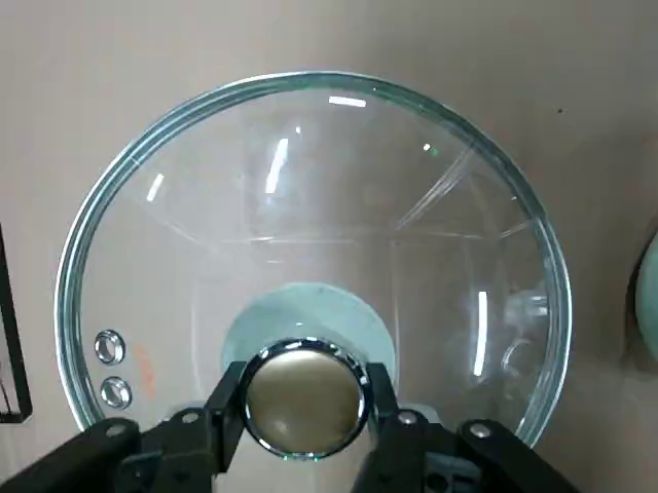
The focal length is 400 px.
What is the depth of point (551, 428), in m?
0.439
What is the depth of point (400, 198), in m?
0.322
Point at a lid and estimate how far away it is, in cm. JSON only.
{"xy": [426, 281], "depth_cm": 35.7}
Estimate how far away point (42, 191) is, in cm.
38.1
